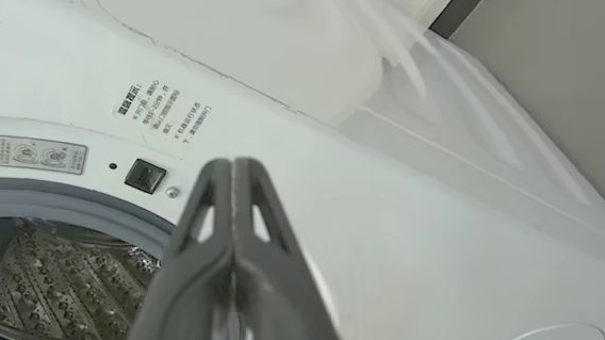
| Euclidean the spot at pixel (x=370, y=144)–the spot at pixel (x=49, y=82) (centimeters) | 19.6 |
| Euclidean the spot at pixel (x=35, y=53)–the spot at pixel (x=301, y=106) (centimeters) | 15.7 |
| Euclidean the spot at pixel (x=364, y=210)–the spot at pixel (x=246, y=14) (centimeters) | 17.0 |
| the spot at pixel (x=49, y=82) range from camera (centimeters) | 27.4 |
| sensor-to-spot at pixel (x=397, y=217) distance (centimeters) | 37.4 |
| the spot at pixel (x=246, y=14)-the spot at pixel (x=35, y=53) closer to camera | spot at pixel (x=35, y=53) |
| viewer distance to the spot at pixel (x=364, y=210) (centimeters) | 36.6 |
| the spot at pixel (x=370, y=144) camera depth (centimeters) | 34.2 |
